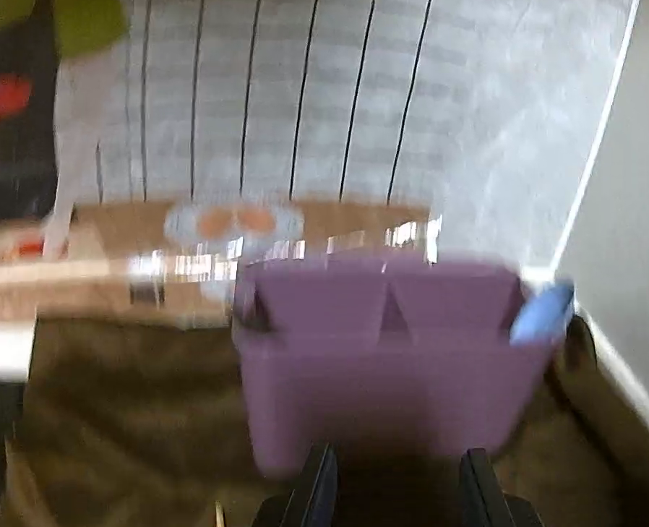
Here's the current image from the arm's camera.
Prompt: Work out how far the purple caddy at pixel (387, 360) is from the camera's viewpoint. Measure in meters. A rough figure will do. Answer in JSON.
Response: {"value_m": 0.22}

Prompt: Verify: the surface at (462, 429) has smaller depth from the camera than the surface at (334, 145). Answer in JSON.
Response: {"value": true}

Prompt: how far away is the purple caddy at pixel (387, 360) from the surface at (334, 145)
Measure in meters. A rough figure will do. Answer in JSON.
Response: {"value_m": 0.19}

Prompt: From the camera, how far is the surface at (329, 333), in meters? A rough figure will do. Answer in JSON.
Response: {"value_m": 0.29}

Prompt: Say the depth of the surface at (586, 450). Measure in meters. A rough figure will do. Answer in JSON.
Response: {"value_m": 0.27}

